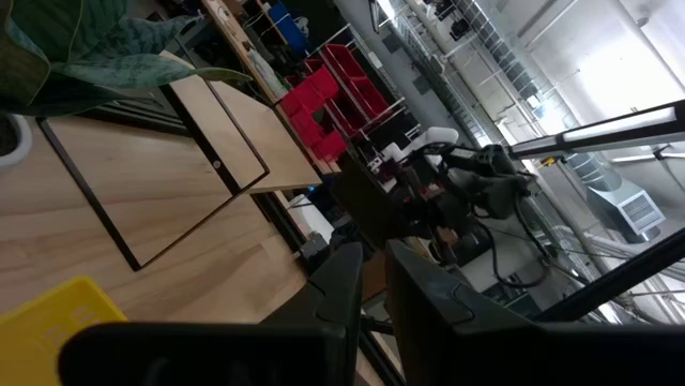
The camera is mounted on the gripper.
**To place the yellow basket at x=75, y=307 at the horizontal centre of the image, should we move it left or right?**
right

**In which horizontal direction must the small green plant at x=62, y=78 be translated to be centred in the frame?**
right

**Tell me whether the small green plant at x=62, y=78 needs to go down or up in the image to reach the yellow basket at x=75, y=307.**
down

